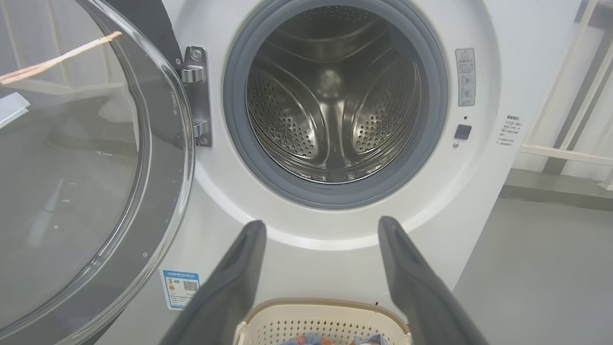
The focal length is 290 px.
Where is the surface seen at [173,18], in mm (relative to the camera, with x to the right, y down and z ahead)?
(-163, -191, 386)

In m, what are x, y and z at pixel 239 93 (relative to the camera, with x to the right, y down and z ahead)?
(-0.095, -0.111, 0.437)

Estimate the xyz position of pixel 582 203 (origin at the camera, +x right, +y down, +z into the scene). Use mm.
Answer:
(1358, 145, 1290)

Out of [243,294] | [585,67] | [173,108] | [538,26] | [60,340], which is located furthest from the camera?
[585,67]

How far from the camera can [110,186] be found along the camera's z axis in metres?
0.31

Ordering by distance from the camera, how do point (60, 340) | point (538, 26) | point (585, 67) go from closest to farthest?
point (60, 340)
point (538, 26)
point (585, 67)

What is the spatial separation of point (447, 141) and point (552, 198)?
1.30 meters

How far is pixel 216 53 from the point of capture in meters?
0.42

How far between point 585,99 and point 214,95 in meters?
1.69

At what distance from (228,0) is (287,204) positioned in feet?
1.01

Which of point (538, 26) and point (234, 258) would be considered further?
point (538, 26)

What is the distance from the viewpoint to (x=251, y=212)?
51.6cm

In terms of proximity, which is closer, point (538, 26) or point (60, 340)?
point (60, 340)

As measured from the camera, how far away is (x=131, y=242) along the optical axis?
0.31m

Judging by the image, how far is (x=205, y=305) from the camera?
73mm

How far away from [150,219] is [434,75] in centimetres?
40.5

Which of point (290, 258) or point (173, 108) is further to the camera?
point (290, 258)

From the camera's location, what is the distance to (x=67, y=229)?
0.932 ft

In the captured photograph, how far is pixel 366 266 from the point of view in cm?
53.9

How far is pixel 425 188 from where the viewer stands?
487mm

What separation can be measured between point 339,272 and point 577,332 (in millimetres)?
673

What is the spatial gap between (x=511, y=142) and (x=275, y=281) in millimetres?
478

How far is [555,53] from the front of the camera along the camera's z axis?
0.38 metres
